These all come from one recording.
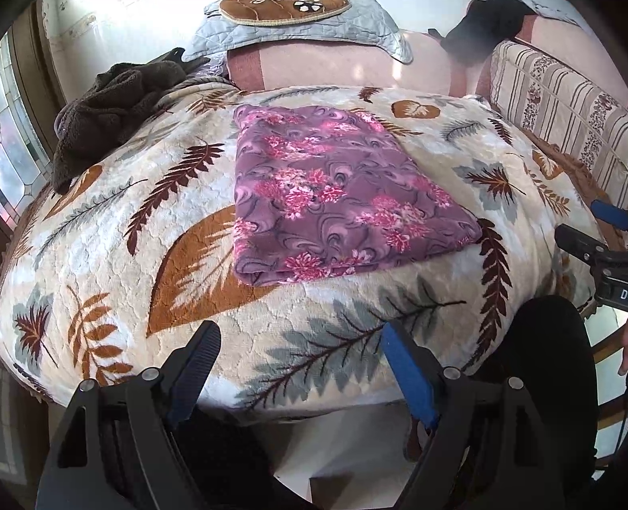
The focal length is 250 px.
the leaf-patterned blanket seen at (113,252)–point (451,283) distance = 34 cm
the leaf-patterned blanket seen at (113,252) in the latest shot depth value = 20 cm
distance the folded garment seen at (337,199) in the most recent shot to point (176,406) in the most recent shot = 19 cm
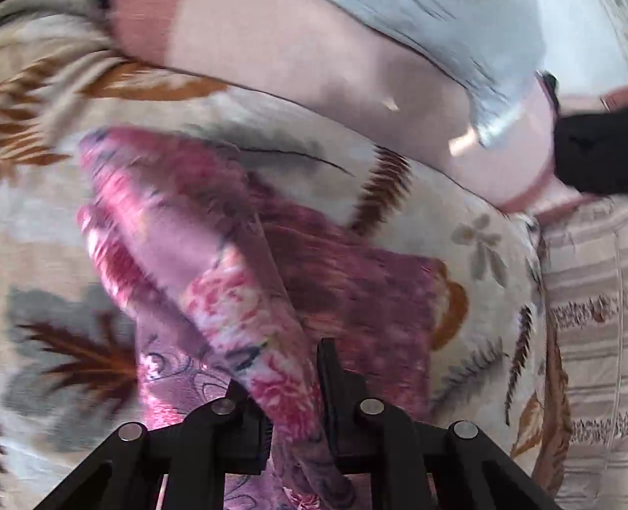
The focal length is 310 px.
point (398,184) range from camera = 37 cm
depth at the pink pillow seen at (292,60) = 29 cm
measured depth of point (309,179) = 30 cm
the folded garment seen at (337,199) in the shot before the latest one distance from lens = 20 cm
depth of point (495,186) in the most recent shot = 47 cm
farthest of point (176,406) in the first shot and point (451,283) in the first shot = point (451,283) in the first shot
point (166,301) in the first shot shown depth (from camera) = 17 cm
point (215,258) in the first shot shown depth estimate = 20 cm
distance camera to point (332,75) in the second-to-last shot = 57 cm
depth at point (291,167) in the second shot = 29 cm
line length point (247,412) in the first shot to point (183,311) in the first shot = 10 cm
